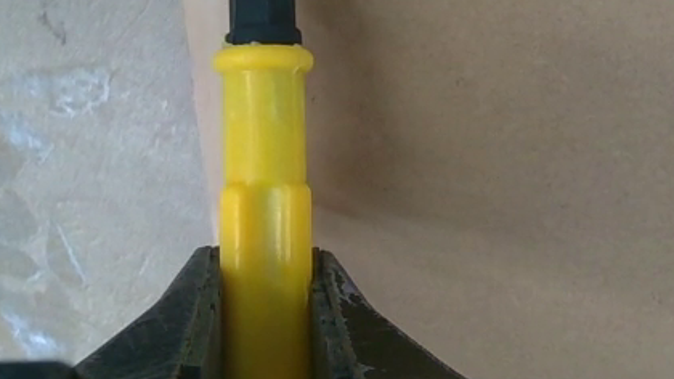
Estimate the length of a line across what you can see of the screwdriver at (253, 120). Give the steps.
Actual span ≈ 1.5 cm
Endpoints: (223, 120), (304, 120)
Span in pixels = 304 − 223 = 81 px
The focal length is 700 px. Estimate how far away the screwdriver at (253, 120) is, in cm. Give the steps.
Depth = focal length × actual span ÷ span in pixels = 700 × 1.5 ÷ 81 = 13.0 cm
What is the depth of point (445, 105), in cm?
16.1
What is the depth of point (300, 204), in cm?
12.6
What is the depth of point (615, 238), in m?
0.159
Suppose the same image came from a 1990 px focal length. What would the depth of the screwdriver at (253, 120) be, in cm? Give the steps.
Depth = focal length × actual span ÷ span in pixels = 1990 × 1.5 ÷ 81 = 36.9 cm
